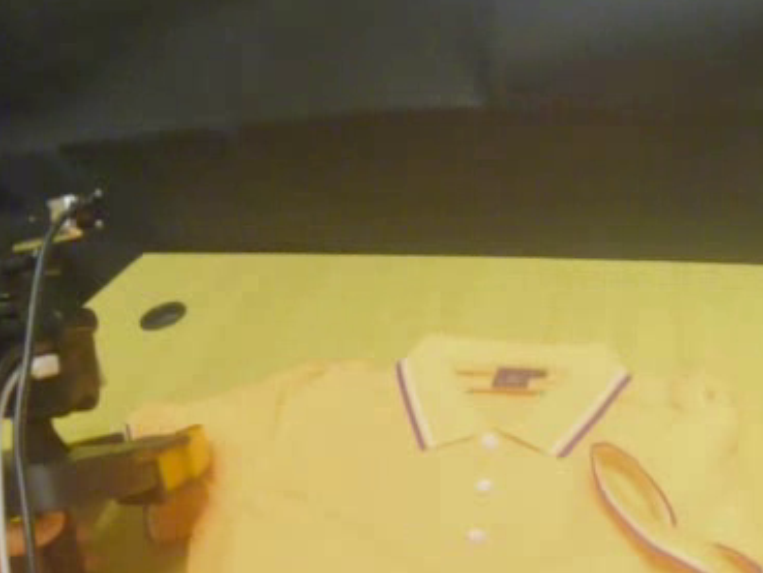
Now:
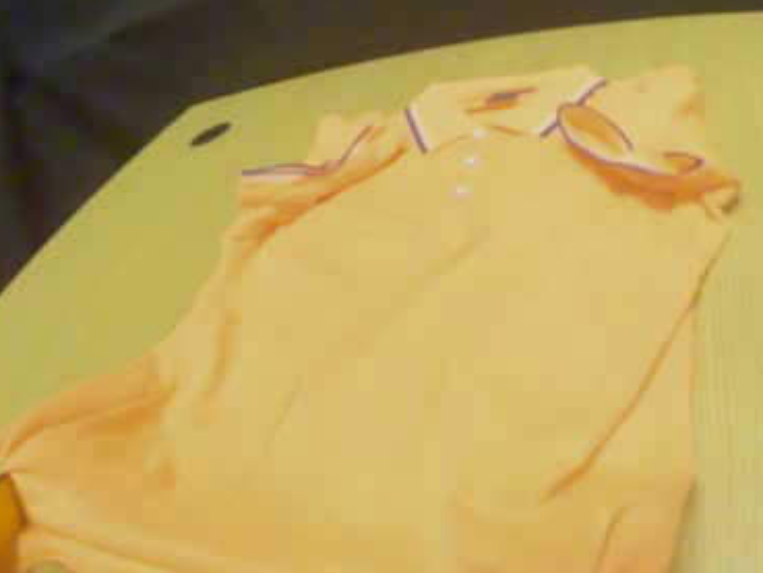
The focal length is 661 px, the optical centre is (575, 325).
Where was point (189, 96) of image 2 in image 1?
[144, 241]
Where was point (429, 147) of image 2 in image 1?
[427, 443]
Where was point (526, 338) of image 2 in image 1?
out of view
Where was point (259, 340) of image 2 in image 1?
out of view
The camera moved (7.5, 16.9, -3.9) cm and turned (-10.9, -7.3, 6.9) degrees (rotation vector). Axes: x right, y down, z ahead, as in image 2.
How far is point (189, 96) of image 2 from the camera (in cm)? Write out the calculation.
Same point in image 1: (144, 241)
Lens distortion: too large to triangulate
Depth by eye ≈ 75.7 cm
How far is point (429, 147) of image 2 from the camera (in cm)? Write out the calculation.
Same point in image 1: (427, 443)
Lens distortion: too large to triangulate
Depth by eye ≈ 49.0 cm
